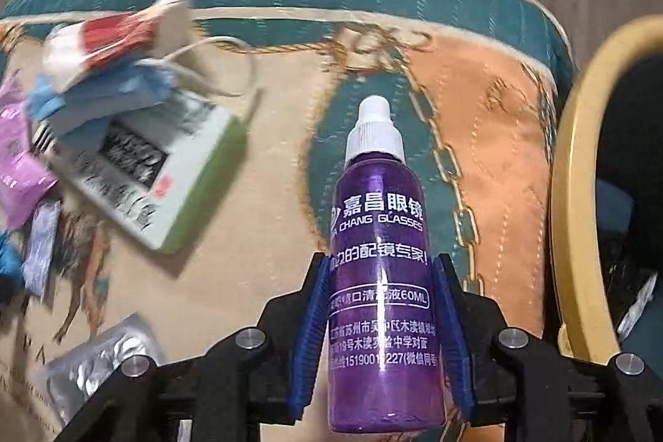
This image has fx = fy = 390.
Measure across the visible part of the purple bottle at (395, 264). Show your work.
Physical span ≈ 2.8 cm
Edges: (330, 265), (431, 264)
Span in pixels = √((431 - 330)² + (265 - 264)²) = 101 px
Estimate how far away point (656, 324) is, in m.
0.296
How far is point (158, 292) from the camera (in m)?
0.152
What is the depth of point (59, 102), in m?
0.129
